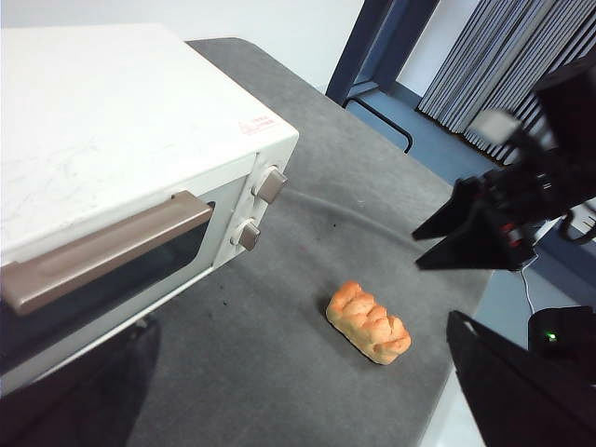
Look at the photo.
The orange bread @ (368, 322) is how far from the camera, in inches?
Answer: About 19.4 in
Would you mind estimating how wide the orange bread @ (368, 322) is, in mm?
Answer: About 58 mm
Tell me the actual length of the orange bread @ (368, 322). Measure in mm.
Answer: About 102 mm
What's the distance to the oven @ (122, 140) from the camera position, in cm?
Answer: About 29.7 cm
